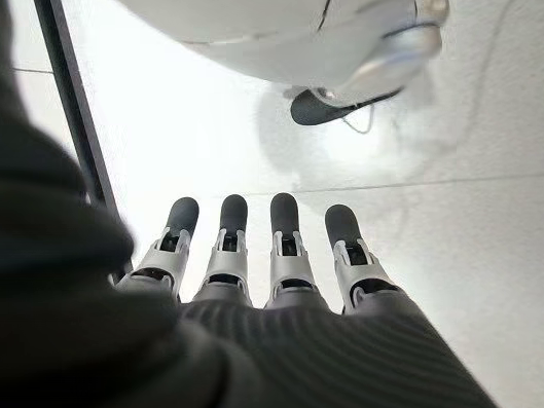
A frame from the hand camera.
**Question:** depth of point (x=56, y=113)
Options: 1401mm | 522mm | 855mm
**Answer:** 522mm

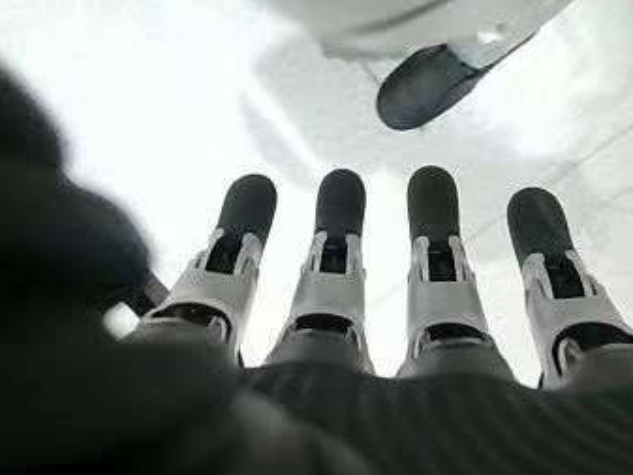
**Question:** depth of point (x=393, y=231)
Options: 609mm | 1159mm
**Answer:** 609mm

